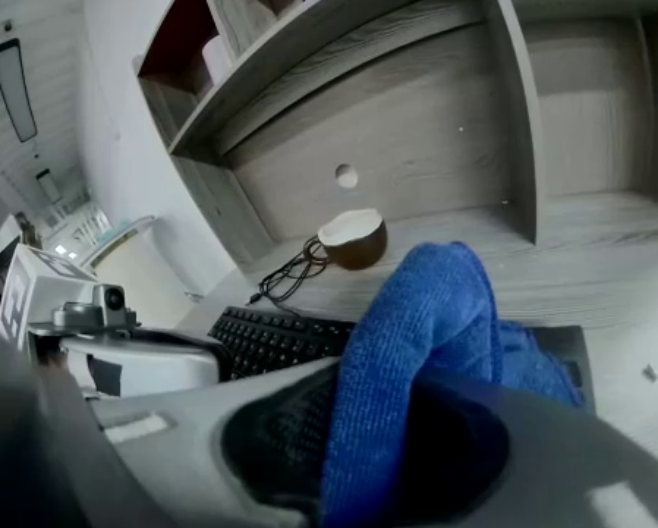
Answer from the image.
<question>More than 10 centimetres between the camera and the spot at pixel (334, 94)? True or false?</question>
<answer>true</answer>
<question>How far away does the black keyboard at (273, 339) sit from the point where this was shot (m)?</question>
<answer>approximately 0.249 metres</answer>
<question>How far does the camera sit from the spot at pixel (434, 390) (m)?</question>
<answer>approximately 0.068 metres</answer>
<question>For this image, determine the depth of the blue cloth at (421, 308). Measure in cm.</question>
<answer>approximately 7.8 centimetres</answer>
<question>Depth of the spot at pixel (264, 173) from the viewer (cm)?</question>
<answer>approximately 52.0 centimetres</answer>
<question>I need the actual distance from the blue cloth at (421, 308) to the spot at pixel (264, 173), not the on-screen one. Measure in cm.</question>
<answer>approximately 53.8 centimetres</answer>
